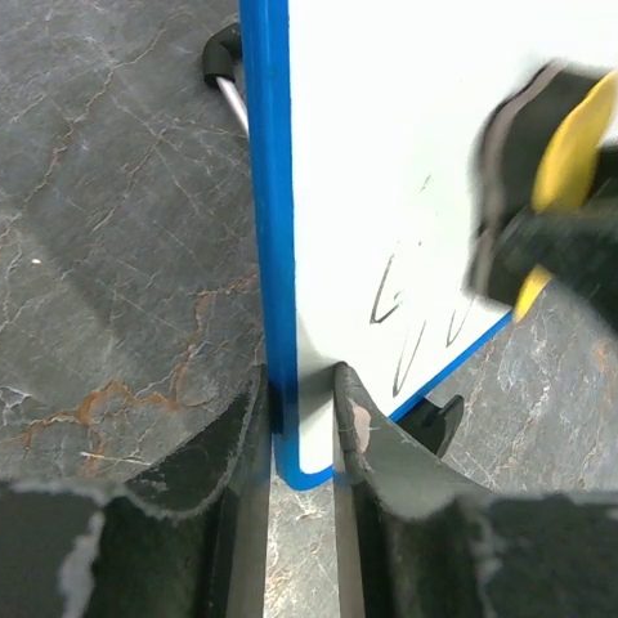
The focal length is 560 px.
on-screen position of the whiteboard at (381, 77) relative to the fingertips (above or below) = above
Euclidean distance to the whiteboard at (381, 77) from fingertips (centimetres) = 8
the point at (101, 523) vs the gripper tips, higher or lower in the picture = lower
